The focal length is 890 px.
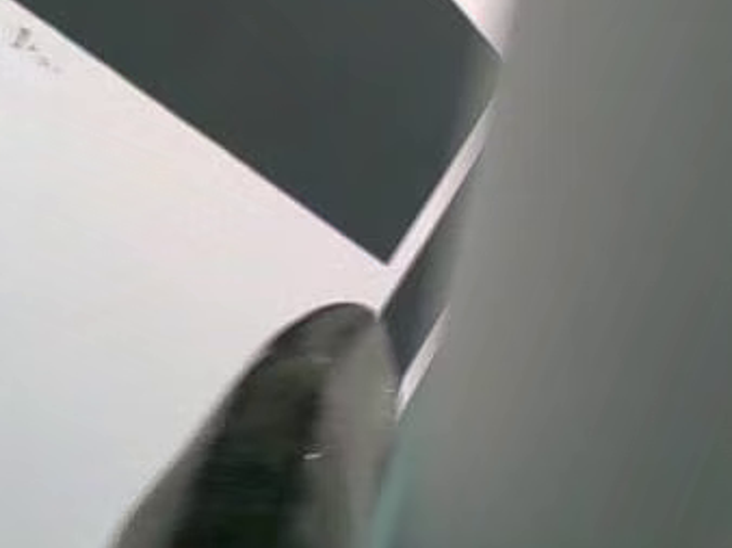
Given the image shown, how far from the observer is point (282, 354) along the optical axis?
79 millimetres

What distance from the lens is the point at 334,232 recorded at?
0.683 m

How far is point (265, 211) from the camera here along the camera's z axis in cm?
64.7

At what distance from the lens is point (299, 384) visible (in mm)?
72

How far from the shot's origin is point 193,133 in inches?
23.56

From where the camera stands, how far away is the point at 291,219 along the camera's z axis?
662 mm
